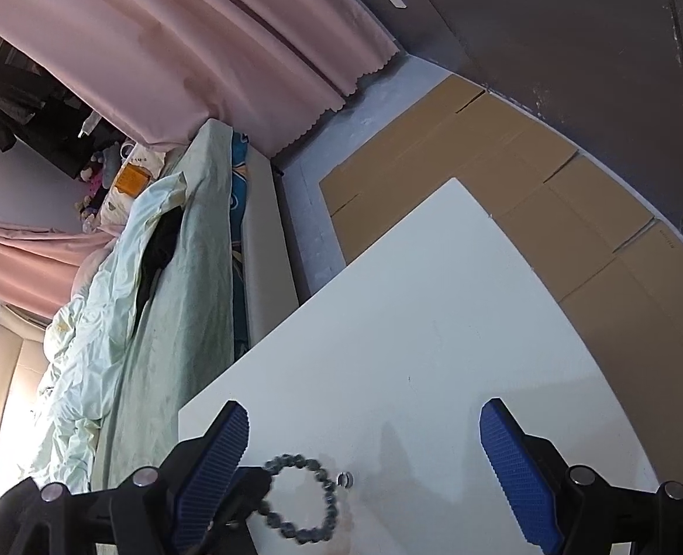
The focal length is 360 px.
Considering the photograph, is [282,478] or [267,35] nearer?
[282,478]

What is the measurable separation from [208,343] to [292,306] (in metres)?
0.338

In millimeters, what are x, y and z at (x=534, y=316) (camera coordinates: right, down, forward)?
(112, 21, 187)

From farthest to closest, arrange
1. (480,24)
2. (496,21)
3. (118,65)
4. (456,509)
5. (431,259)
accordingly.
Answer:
(118,65), (480,24), (496,21), (431,259), (456,509)

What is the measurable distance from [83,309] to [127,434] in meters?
0.982

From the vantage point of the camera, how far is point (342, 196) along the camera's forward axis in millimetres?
1249

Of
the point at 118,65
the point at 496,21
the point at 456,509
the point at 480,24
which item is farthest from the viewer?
the point at 118,65

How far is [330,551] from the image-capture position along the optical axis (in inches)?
8.01

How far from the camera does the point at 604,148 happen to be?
578 millimetres

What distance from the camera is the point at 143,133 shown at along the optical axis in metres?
1.251

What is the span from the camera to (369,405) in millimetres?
243

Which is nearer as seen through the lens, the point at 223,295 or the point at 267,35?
the point at 223,295

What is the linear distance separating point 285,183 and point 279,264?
741 millimetres

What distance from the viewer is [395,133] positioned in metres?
1.213

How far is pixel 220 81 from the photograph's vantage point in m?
1.316

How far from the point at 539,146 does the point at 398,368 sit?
0.808 m

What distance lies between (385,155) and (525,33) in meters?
0.698

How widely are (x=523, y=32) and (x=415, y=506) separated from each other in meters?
0.797

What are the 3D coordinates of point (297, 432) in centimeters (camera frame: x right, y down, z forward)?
(-3.8, 12.8, 27.8)

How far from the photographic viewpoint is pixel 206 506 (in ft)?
0.251

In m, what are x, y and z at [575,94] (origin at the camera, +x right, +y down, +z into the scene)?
(0.459, -0.383, 0.541)

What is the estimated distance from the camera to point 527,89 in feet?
2.402
